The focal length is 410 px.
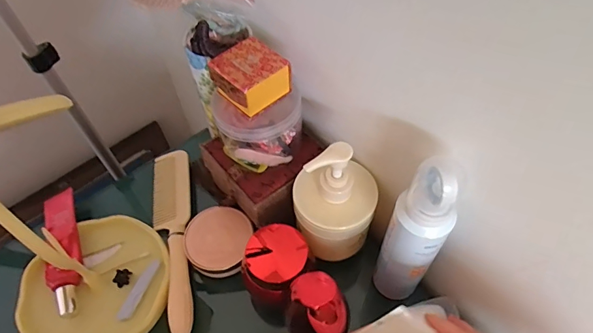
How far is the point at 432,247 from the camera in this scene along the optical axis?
311 millimetres

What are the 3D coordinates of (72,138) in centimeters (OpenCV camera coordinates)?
(-41.3, -5.2, 75.8)

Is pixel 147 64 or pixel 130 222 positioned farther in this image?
pixel 147 64

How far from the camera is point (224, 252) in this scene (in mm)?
426

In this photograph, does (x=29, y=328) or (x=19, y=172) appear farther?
(x=19, y=172)

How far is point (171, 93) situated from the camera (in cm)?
90.1

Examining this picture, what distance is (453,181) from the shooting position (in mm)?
265

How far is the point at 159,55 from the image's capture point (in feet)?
2.731

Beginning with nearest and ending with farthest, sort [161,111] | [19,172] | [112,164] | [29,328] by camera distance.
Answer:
[29,328], [112,164], [19,172], [161,111]

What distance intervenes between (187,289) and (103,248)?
11.4 centimetres

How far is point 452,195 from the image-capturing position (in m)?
0.267

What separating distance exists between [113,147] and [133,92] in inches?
4.73

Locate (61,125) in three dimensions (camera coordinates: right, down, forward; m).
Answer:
(-0.406, -0.072, 0.710)

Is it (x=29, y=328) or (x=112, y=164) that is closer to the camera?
(x=29, y=328)

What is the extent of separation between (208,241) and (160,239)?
5.8 centimetres

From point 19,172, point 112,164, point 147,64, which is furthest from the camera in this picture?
point 147,64

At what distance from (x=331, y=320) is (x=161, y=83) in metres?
0.698

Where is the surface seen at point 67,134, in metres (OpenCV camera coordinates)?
(-0.414, -0.057, 0.741)

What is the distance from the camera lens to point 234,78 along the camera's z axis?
34.7 cm

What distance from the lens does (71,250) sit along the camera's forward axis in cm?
46.2

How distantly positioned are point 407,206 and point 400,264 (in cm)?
7.4

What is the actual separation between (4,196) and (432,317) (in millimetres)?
755

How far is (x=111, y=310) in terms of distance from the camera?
406 mm
